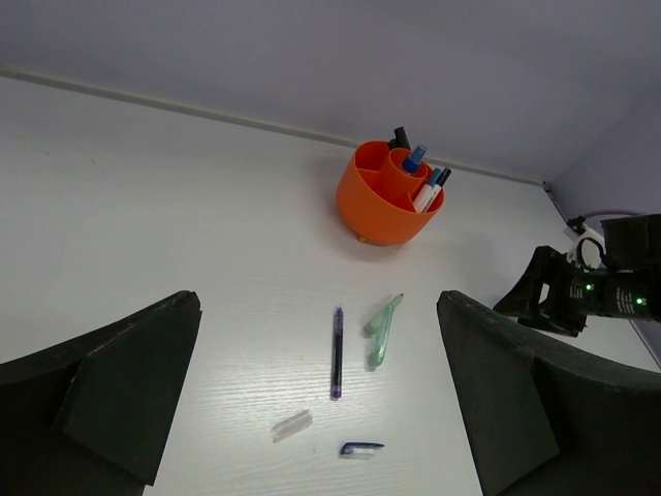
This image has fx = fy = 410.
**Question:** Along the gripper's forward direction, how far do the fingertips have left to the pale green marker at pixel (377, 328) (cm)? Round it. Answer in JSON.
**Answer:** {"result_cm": 17}

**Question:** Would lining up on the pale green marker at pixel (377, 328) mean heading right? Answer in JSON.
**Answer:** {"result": true}

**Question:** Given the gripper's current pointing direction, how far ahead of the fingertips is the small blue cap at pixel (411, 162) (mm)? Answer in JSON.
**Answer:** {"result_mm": 362}

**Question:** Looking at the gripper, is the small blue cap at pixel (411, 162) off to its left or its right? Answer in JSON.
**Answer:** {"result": "right"}

